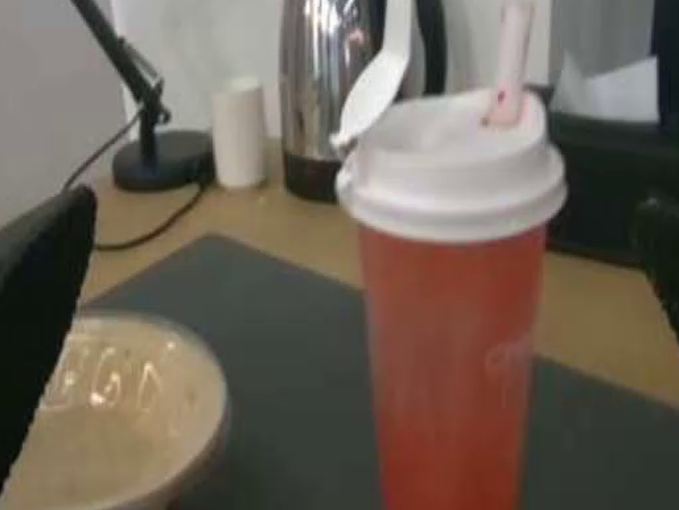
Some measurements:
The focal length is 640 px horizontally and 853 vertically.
1. From the camera's point of view, is the spot at pixel (349, 492) or the red translucent cup at (453, 393) farther away?
It would be the spot at pixel (349, 492).
2. From the camera, how far is the tan oval lidded container at (110, 447), in inches?
Looks like 15.4 inches.
3. How far do you reckon the red translucent cup at (453, 393) is from the tan oval lidded container at (110, 447), in inches?
I get 9.2 inches.
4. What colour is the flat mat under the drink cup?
Dark grey
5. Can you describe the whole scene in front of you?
I see a tabletop with a tall lidded drink cup standing on a mat, and a round container partly in view at the lower left. Behind them are a jug-like vessel, a small plain cylinder and the base of a desk lamp with its cable. Parts of a dark gripper show at the left and right edges.
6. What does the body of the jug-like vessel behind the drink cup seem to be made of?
Shiny metal
7. I need to know if the spot at pixel (494, 242) is closer than 17 inches to the camera.
yes
